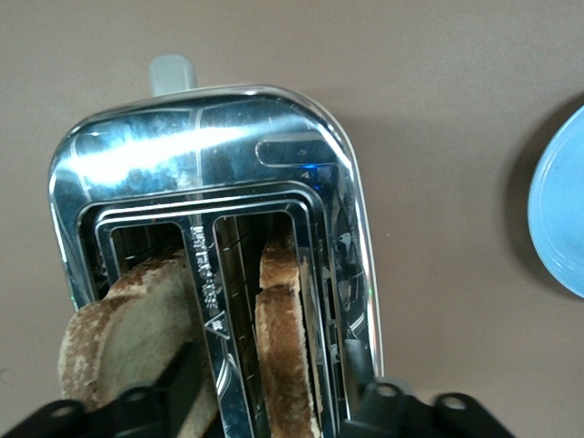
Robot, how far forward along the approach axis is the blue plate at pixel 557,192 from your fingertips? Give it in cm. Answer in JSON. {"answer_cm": 14.3}
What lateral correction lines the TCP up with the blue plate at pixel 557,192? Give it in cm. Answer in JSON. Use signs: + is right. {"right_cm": 23.4}
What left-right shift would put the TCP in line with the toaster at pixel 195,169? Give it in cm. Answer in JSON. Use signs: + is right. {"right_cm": -3.2}
